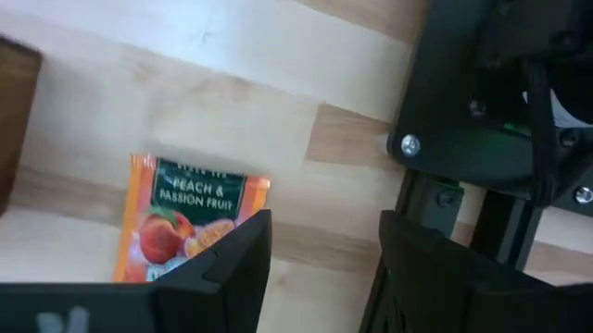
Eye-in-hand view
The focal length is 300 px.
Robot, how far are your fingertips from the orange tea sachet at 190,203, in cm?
7.5

